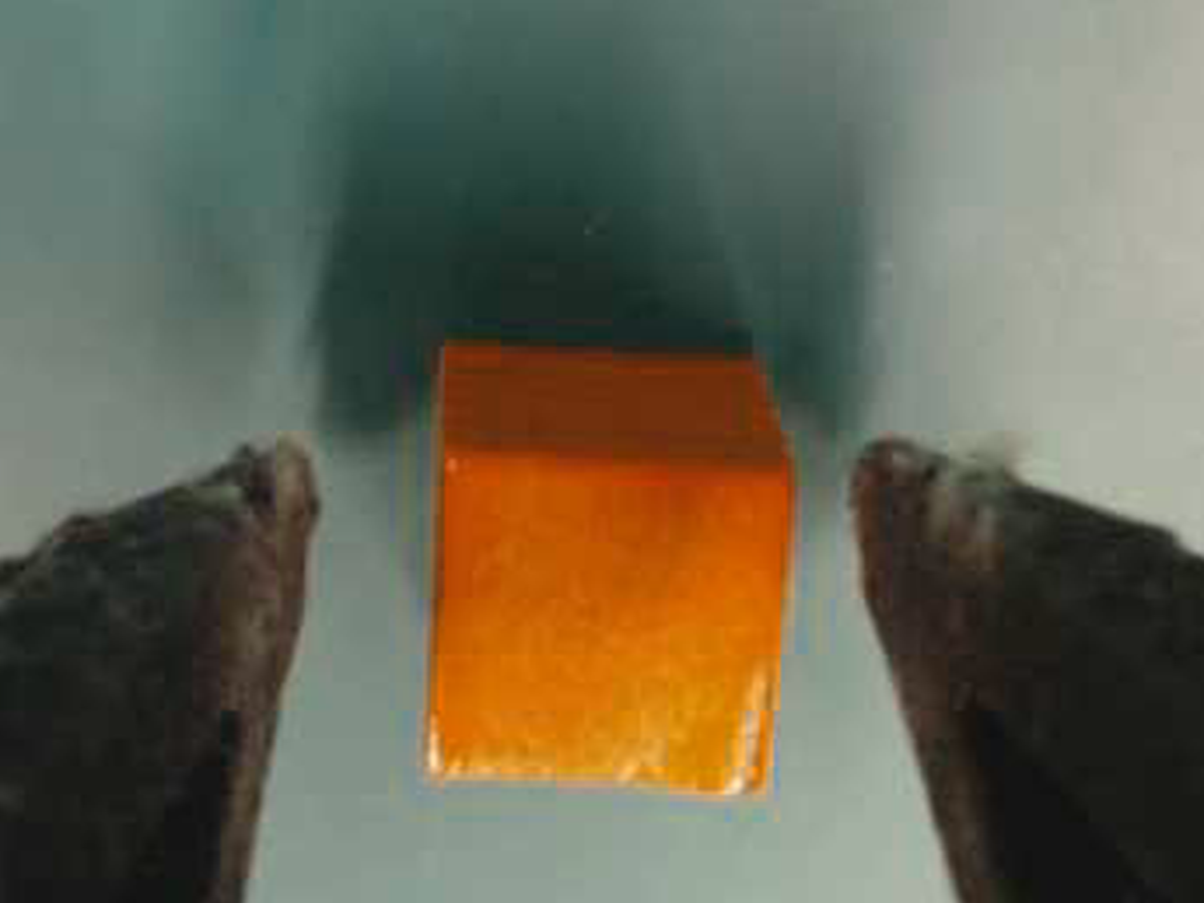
Q: Could you tell me the width of the block at (610, 565) in inches? Round it. Return JSON.
A: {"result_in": 1}
Q: In this picture, how far from the camera is the block at (610, 565) in inches? Round it. Return JSON.
A: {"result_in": 6}
